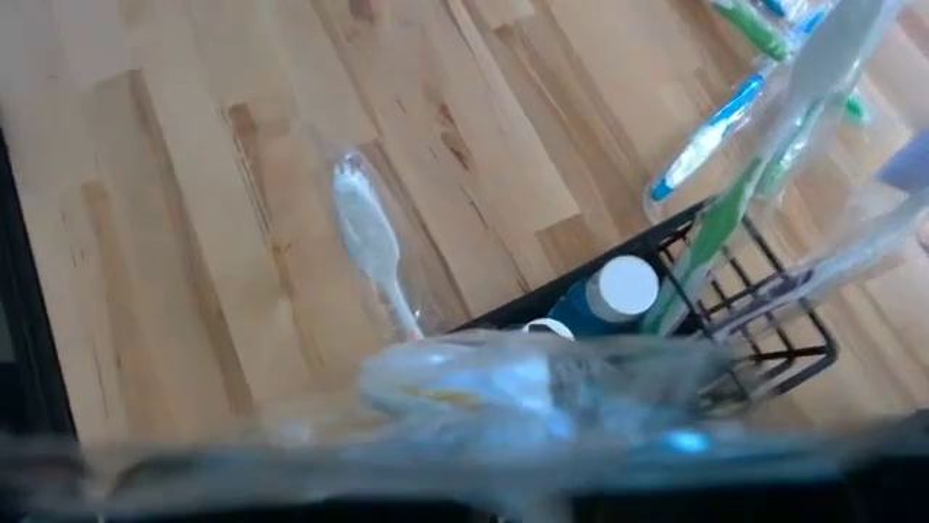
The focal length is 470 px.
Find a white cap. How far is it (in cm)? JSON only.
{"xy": [624, 284], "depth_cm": 17.2}
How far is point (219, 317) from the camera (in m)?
0.27
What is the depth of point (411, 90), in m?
0.31
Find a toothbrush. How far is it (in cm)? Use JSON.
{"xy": [369, 237], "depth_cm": 28.4}
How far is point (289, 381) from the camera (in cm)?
26.2
